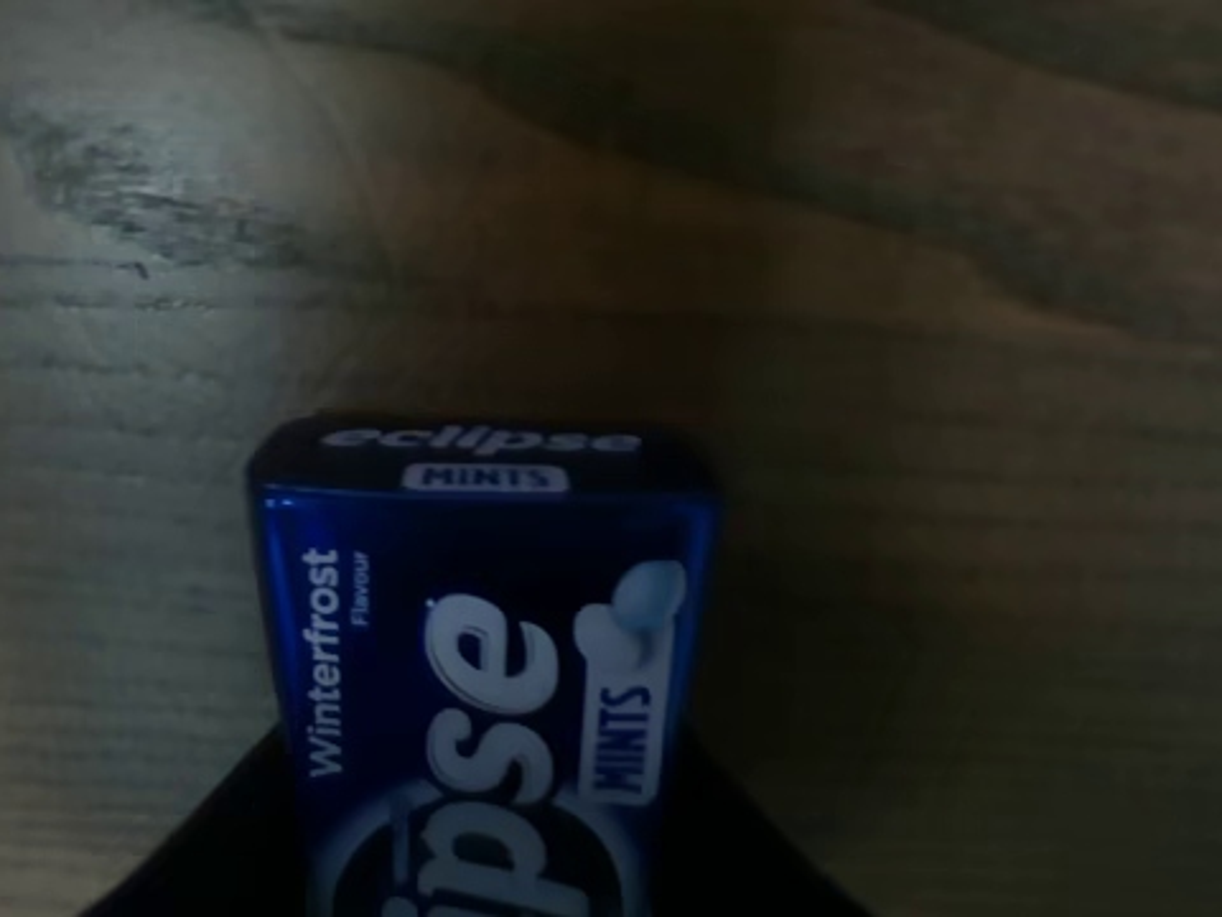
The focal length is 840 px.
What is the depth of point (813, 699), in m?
0.095
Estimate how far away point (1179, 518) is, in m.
0.088
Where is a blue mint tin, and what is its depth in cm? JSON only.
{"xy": [487, 666], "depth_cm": 6.5}
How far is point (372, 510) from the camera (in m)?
0.064
